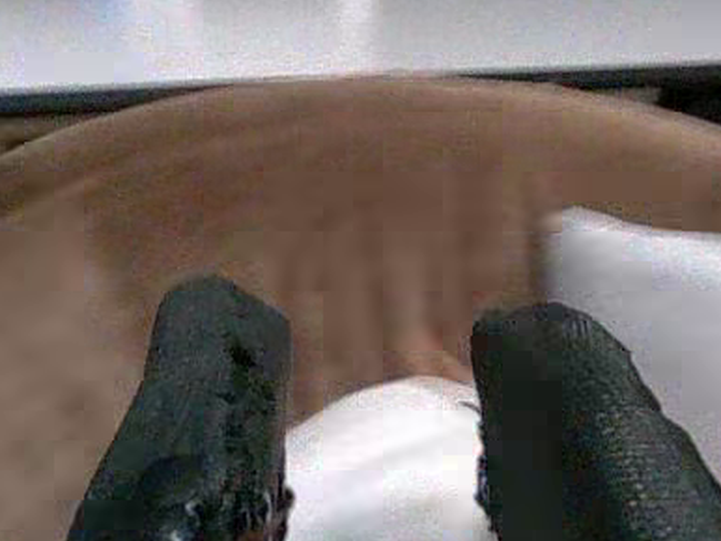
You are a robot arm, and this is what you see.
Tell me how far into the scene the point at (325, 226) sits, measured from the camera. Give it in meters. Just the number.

0.490

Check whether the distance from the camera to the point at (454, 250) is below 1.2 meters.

Yep

